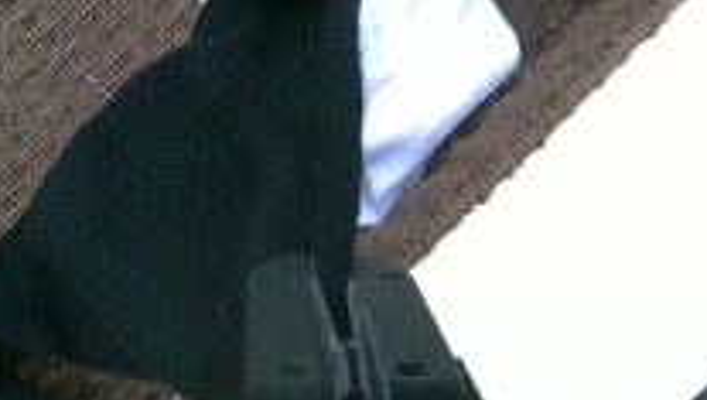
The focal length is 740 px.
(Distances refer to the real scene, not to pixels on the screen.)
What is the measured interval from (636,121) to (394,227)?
0.557 ft

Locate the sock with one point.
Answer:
(213, 182)

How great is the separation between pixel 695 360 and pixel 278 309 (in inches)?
14.24

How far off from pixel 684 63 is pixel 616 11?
0.115 metres

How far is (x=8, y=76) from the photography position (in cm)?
32.7

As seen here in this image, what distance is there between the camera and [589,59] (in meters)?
0.273

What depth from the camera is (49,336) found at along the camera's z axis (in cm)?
30.0

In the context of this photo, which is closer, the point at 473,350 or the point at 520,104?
the point at 520,104

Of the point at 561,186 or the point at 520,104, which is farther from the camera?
the point at 561,186

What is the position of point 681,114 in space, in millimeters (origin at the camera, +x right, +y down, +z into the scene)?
(161, -41, 400)

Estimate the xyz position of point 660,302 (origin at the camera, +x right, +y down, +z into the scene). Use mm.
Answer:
(155, 54, 400)

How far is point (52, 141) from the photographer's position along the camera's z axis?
1.085ft

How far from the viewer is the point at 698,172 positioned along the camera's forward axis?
0.403m

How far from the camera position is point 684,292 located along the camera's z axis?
0.402 meters

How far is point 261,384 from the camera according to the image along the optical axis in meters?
0.080

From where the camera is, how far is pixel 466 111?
1.070 feet

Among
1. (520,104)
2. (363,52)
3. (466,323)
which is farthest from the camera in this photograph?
(466,323)

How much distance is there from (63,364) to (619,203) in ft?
0.937
